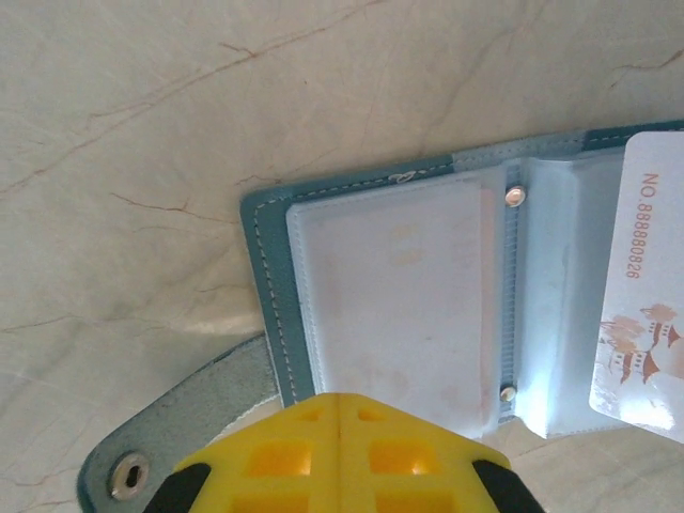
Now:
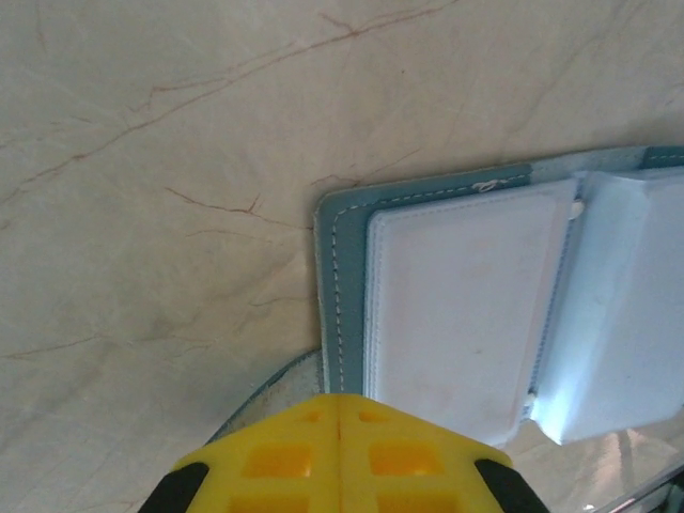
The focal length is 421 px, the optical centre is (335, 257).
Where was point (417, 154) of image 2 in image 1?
[334, 152]
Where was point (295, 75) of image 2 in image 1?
[206, 94]
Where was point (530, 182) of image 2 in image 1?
[454, 171]
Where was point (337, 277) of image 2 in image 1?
[266, 264]
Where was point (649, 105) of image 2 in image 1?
[588, 89]
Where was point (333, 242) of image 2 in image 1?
[257, 233]
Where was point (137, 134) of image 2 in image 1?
[82, 151]
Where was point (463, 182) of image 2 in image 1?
[378, 174]
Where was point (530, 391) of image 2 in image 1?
[508, 385]
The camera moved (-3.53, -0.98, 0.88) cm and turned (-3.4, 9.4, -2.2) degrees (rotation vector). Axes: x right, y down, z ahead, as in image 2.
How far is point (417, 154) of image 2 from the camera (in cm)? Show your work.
Match in image 1: (334, 152)
Lens distortion: small
With the camera's turn undone = (334, 152) rotated by (3.4, -9.4, 2.2) degrees = (268, 122)
Parallax in x = 268 − 417 = -149 px
Pixels from centre = 268 − 335 = -67 px
Depth = (focal length × move right − pixels from centre × move ahead) ÷ parallax = (421 × (-3.53) − (-67) × 0.88) ÷ (-149) = (-1486.13 − (-58.96)) ÷ (-149) = -1427.17 ÷ (-149) = 9.6 cm
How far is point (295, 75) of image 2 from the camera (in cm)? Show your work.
Match in image 1: (206, 94)
Lens distortion: small
With the camera's turn undone = (206, 94) rotated by (3.4, -9.4, 2.2) degrees = (129, 45)
Parallax in x = 129 − 295 = -166 px
Pixels from centre = 129 − 335 = -206 px
Depth = (focal length × move right − pixels from centre × move ahead) ÷ parallax = (421 × (-3.53) − (-206) × 0.88) ÷ (-166) = (-1486.13 − (-181.28)) ÷ (-166) = -1304.85 ÷ (-166) = 7.9 cm
